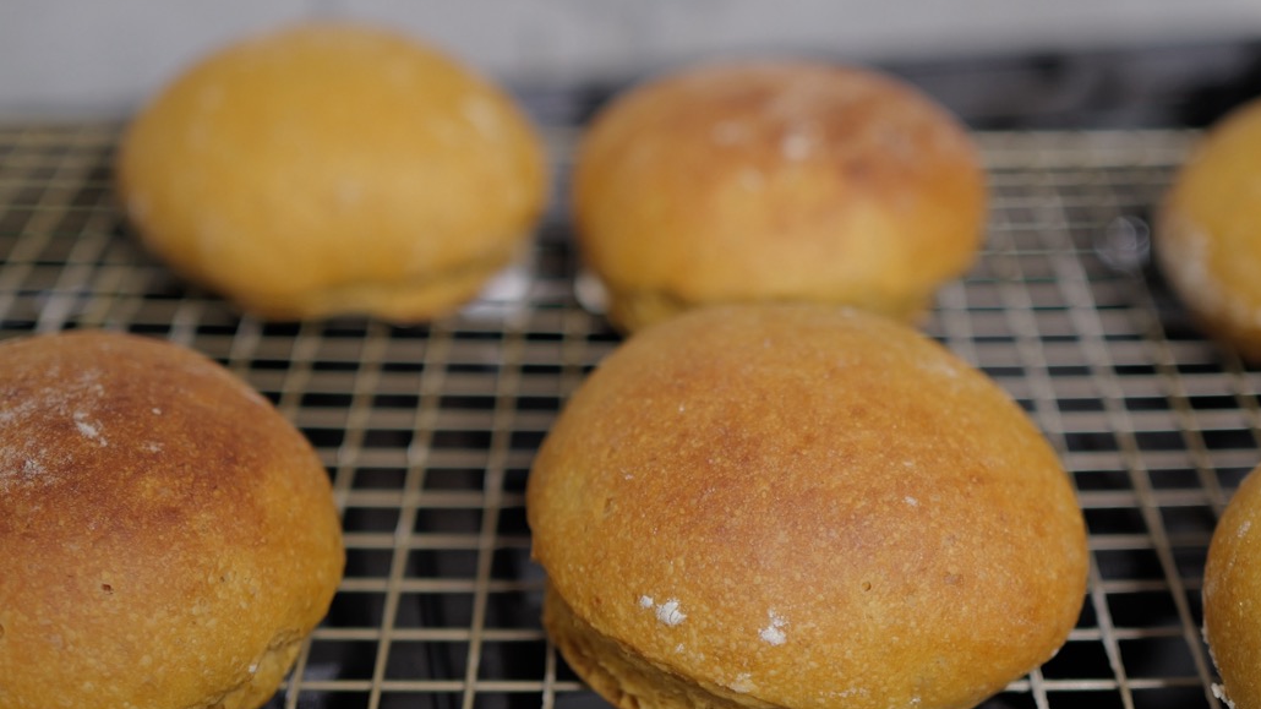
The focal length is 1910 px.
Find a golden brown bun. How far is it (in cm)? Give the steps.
Position in the image: (801, 530)
Edges: (529, 507), (1084, 555)
Apparent size = sqrt((1084 - 529)^2 + (555 - 507)^2) = 557 px
Real size ≈ 9.3 cm
Depth = focal length * real size / apparent size = 1910 * 9.3 / 557 = 31.9 cm
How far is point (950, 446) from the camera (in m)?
0.326
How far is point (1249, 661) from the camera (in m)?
0.316
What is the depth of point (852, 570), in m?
0.308
